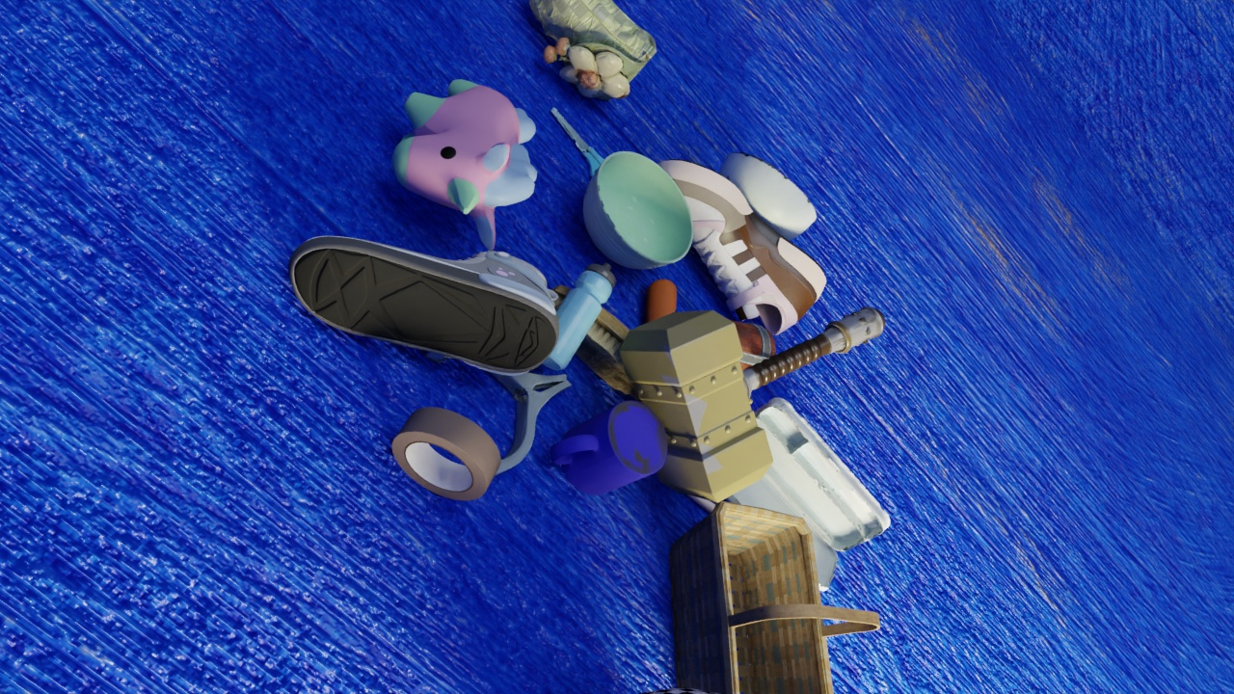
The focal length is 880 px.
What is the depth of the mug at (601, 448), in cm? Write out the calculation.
Endpoints: (564, 475), (661, 424)
True size: about 11.4 cm
Size in the image = sqrt((661 - 564)^2 + (475 - 424)^2) = 110 px
Depth = focal length * true size / size in the image = 880 * 11.4 / 110 = 91.2 cm
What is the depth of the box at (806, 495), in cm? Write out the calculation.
Endpoints: (757, 410), (881, 533)
True size: about 20.8 cm
Size in the image = sqrt((881 - 757)^2 + (533 - 410)^2) = 175 px
Depth = focal length * true size / size in the image = 880 * 20.8 / 175 = 104.6 cm
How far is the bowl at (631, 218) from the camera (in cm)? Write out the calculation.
Endpoints: (637, 153), (637, 269)
True size: about 14.3 cm
Size in the image = 269 - 153 = 116 px
Depth = focal length * true size / size in the image = 880 * 14.3 / 116 = 108.5 cm
